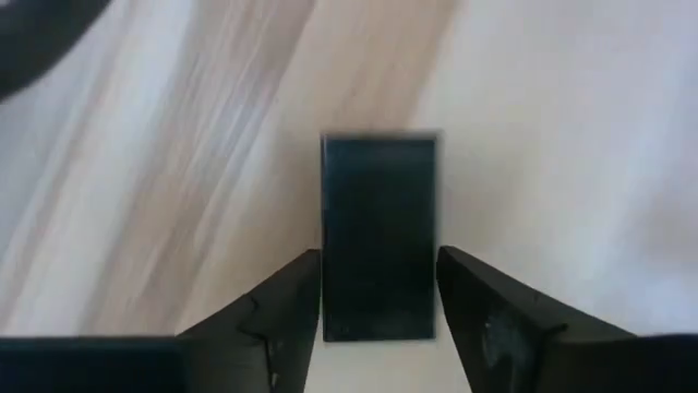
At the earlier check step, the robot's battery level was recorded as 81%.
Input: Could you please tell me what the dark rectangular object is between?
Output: The two gripper fingers
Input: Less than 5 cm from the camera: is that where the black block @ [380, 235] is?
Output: no
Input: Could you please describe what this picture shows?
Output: A dark rectangular block sits between two black gripper fingers above a pale, streaked wood-look surface, with part of a dark curved object in the top left corner.
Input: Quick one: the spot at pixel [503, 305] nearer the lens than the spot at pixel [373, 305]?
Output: yes
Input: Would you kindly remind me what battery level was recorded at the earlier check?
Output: The recorded battery level was 81%.
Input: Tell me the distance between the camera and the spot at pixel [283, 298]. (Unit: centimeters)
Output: 7.1 cm
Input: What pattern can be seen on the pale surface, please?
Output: Wood-grain streaks
